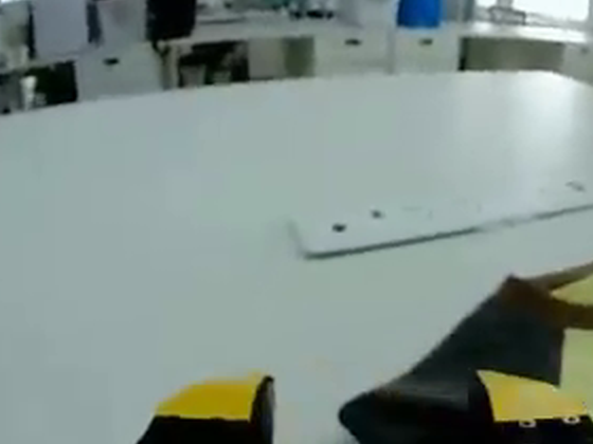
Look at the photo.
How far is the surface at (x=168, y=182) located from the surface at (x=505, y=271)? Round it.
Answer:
30 centimeters
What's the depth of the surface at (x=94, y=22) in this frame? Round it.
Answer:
190 centimeters
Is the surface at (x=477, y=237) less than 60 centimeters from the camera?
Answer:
Yes
